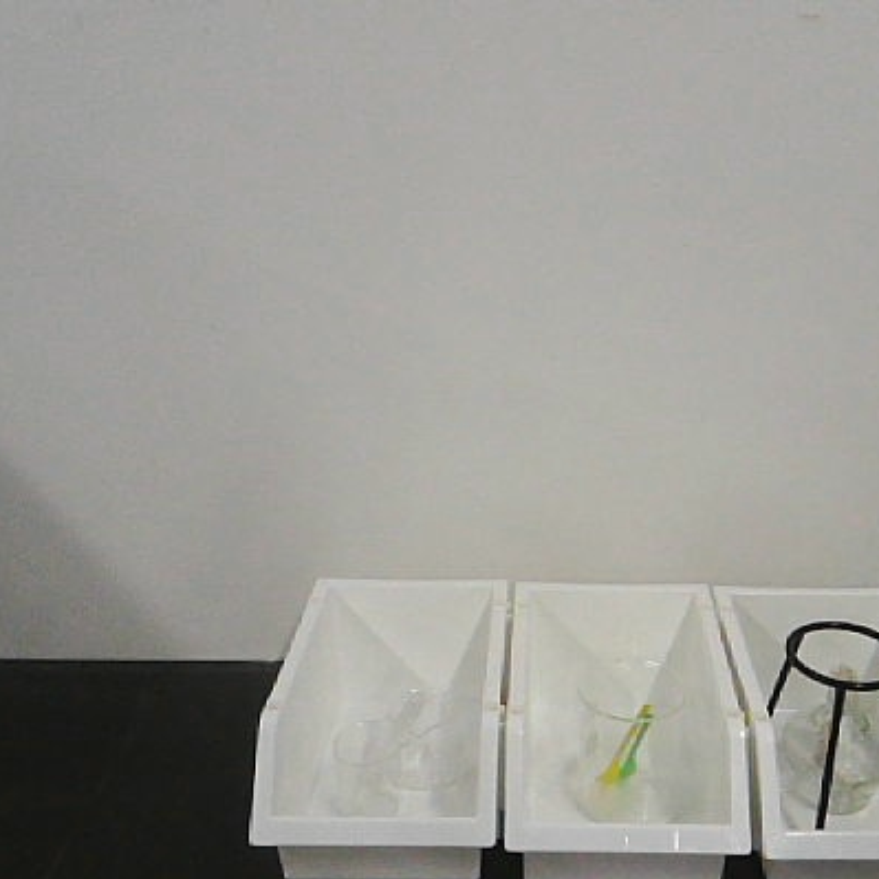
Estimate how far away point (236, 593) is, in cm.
93.9
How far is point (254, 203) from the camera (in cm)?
80.5
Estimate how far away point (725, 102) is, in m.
0.772
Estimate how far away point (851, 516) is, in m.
0.898
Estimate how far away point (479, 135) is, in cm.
78.2
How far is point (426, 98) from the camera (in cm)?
77.4
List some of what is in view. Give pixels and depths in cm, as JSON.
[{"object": "yellow green droppers", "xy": [624, 761], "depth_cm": 78.7}, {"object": "black wire tripod stand", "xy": [811, 628], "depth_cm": 85.2}, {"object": "glassware in left bin", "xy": [377, 769], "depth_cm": 80.4}, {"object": "glass beaker in middle bin", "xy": [631, 710], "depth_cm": 88.0}]
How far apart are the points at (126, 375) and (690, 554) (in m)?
0.481
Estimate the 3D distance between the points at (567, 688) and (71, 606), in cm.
44.3
